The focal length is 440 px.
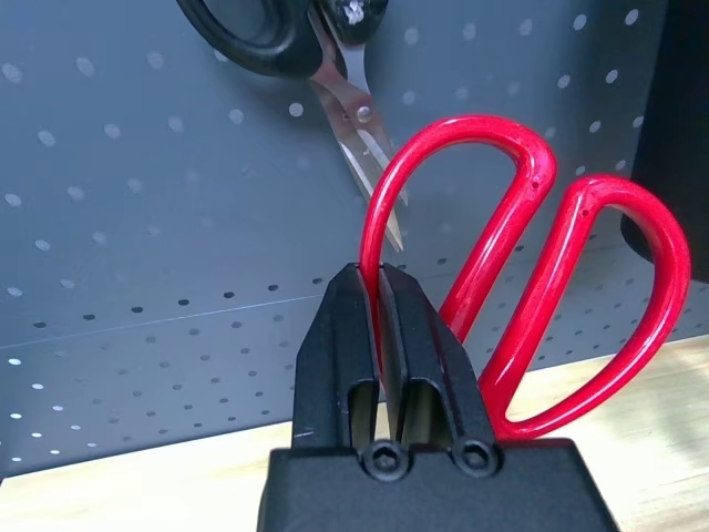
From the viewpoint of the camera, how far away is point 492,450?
0.221 feet

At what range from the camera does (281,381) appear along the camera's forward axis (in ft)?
1.08

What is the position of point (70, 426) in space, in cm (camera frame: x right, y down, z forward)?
(-21.7, 12.2, 33.2)

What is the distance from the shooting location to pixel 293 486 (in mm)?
62

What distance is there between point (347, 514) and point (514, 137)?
0.11m

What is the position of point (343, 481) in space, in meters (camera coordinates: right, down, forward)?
(-0.001, 0.031, 0.062)

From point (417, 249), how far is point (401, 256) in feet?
0.04

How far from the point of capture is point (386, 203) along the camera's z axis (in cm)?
13.1

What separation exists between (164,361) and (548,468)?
0.922 ft

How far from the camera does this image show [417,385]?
88 millimetres

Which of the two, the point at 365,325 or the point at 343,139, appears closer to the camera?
the point at 365,325

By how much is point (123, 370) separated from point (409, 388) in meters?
0.27

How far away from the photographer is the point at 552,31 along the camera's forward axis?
20.2 centimetres

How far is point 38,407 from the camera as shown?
31.9cm

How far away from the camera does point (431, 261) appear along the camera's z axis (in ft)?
0.94

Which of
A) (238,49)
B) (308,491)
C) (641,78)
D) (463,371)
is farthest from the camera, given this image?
(641,78)

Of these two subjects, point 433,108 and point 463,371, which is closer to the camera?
point 463,371

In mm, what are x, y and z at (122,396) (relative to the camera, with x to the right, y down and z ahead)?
(-168, 93, 315)

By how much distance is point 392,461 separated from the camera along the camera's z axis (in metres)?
0.07

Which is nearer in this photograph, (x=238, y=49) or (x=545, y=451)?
(x=545, y=451)

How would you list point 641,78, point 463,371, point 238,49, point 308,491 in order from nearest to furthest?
point 308,491 < point 463,371 < point 238,49 < point 641,78

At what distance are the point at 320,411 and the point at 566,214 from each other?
0.276 ft

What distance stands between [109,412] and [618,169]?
1.271ft
